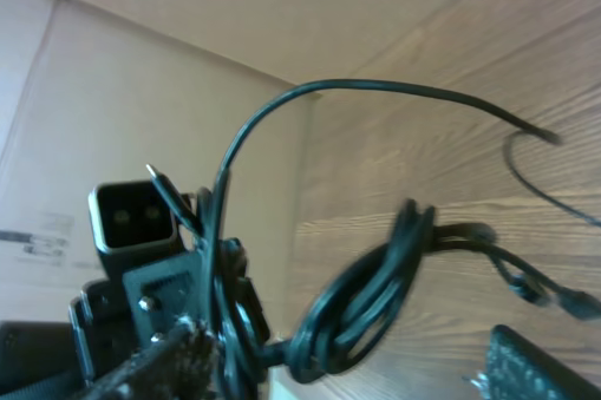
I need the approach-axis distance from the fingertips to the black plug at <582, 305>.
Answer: 24.2 cm.
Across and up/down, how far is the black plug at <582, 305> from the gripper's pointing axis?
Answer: Right by 23.4 cm, then down by 18.8 cm.
